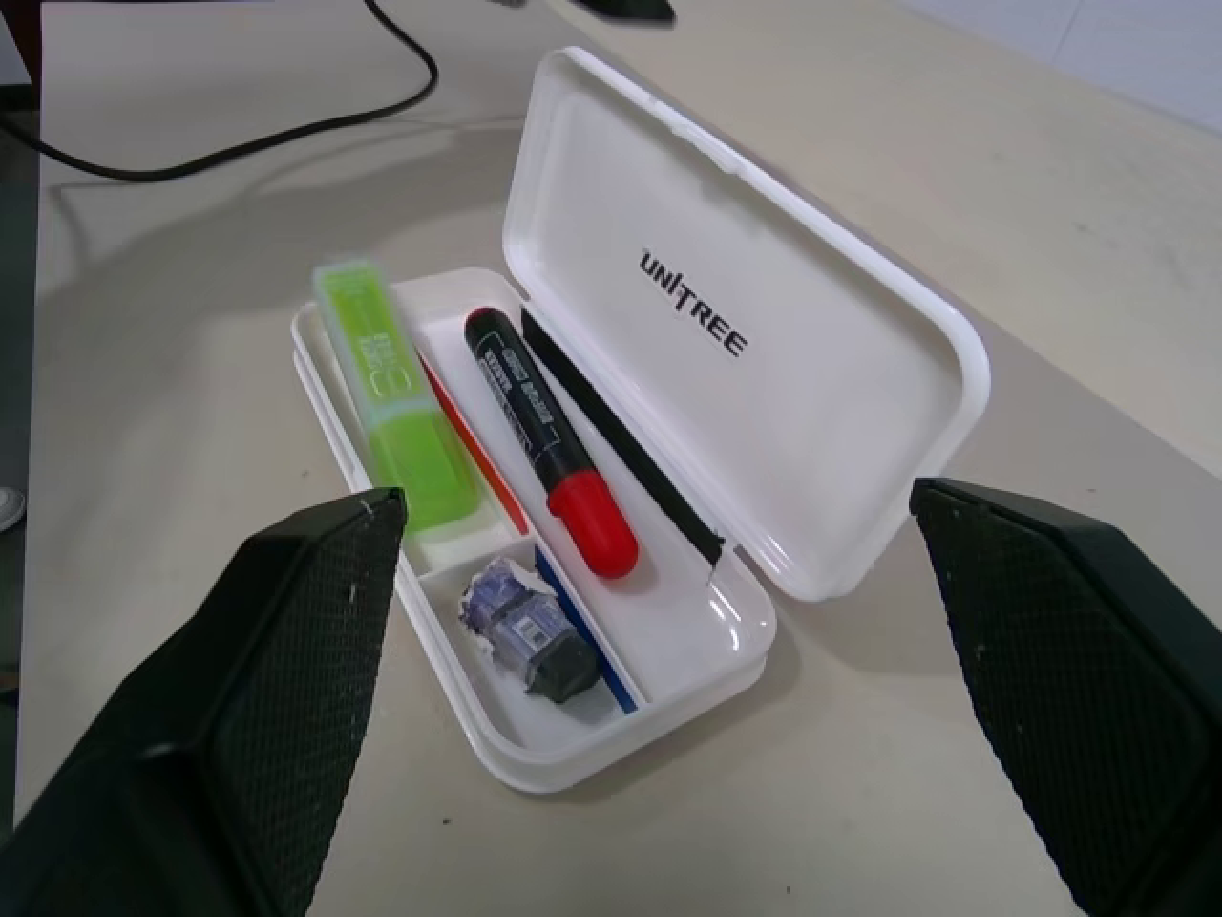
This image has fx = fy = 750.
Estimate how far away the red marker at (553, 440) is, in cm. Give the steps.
True size ≈ 1.7 cm
Edges: (528, 455), (573, 429)
Size in the image = √((573 − 528)² + (455 − 429)²) = 52 px
Distance from the camera = focal length × true size / size in the image = 750 × 1.7 / 52 = 24.5 cm
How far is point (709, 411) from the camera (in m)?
0.25
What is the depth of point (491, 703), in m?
0.20
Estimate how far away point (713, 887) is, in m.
0.17
